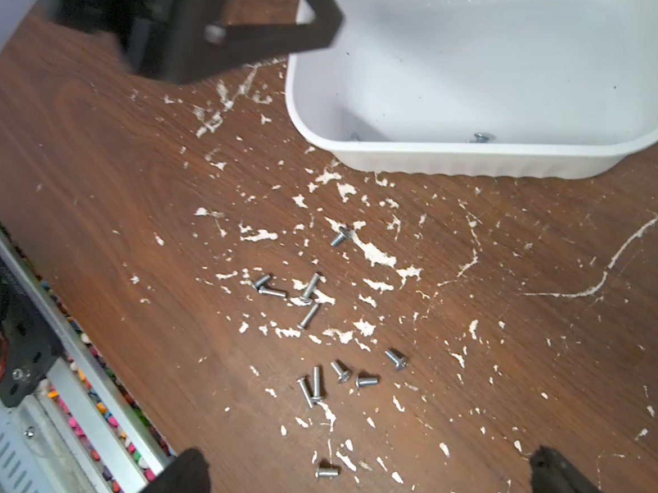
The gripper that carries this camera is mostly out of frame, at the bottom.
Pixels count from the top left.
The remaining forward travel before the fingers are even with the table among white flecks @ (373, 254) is 20 cm.
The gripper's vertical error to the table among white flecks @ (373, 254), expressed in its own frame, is 4 cm down.
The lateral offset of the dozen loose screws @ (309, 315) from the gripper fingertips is 5 cm left.
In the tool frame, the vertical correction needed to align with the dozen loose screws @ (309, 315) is 8 cm down.
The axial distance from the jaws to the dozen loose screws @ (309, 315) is 18 cm.
